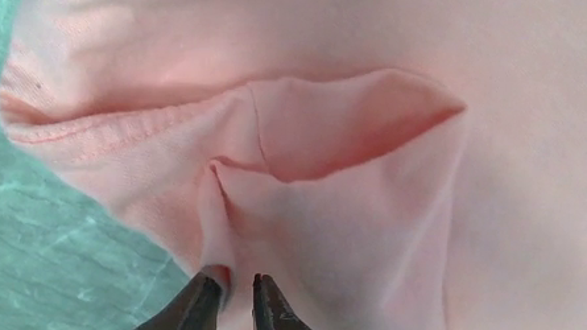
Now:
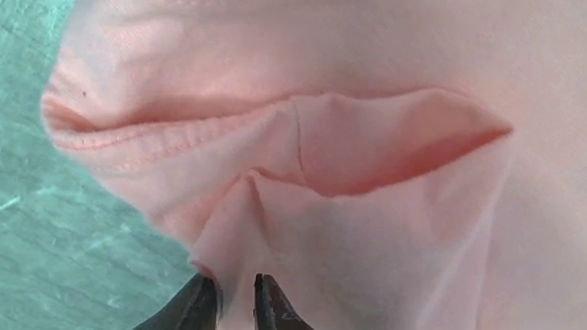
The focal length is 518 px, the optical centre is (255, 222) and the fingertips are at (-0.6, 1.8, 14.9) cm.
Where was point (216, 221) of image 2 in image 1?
[180, 211]
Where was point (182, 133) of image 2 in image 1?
[139, 123]
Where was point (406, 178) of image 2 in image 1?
[364, 161]
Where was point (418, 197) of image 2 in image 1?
[376, 178]
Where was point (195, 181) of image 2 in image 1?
[156, 171]
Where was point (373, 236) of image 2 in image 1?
[337, 218]
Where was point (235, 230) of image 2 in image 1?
[201, 219]
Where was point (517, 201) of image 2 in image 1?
[475, 178]
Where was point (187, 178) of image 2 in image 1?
[147, 169]
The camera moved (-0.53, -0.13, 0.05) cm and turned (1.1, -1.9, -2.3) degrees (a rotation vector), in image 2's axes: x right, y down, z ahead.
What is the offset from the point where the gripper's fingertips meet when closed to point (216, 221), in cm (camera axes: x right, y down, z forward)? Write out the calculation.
In image 1: (180, 211)
Lens distortion: small
Corrected for the turn = (180, 211) rotated by (-1.1, 1.9, 2.3) degrees = (198, 218)
Disparity in x = 198 - 216 = -18 px
Pixels from centre = 198 - 255 = -57 px
Depth = (focal length × move right - pixels from centre × move ahead) / disparity = (518 × (-0.53) - (-57) × 0.05) / (-18) = (-274.54 - (-2.85)) / (-18) = -271.69 / (-18) = 15.1 cm
Right of the camera = (x - centre x) × depth / focal length = (216 - 255) × 15.1 / 518 = -1.1 cm
Down from the camera = (y - centre y) × depth / focal length = (221 - 222) × 15.1 / 518 = 0.0 cm
Offset = (right, down, depth) - fingertips = (-1.1, 0.0, 15.1) - (-0.6, 1.8, 14.9) = (-0.5, -1.8, 0.2) cm
Would closing now pinch that exact spot? maybe
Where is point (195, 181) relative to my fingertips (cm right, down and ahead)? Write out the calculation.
In image 1: (156, 171)
Lens distortion: small
Corrected for the turn = (156, 171) rotated by (-1.1, 1.9, 2.3) degrees = (176, 178)
Disparity in x = 176 - 195 = -19 px
Pixels from centre = 176 - 255 = -79 px
Depth = (focal length × move right - pixels from centre × move ahead) / disparity = (518 × (-0.53) - (-79) × 0.05) / (-19) = (-274.54 - (-3.95)) / (-19) = -270.59 / (-19) = 14.2 cm
Right of the camera = (x - centre x) × depth / focal length = (195 - 255) × 14.2 / 518 = -1.6 cm
Down from the camera = (y - centre y) × depth / focal length = (181 - 222) × 14.2 / 518 = -1.1 cm
Offset = (right, down, depth) - fingertips = (-1.6, -1.1, 14.2) - (-0.6, 1.8, 14.9) = (-1.0, -2.9, -0.7) cm
Would closing now pinch that exact spot? no
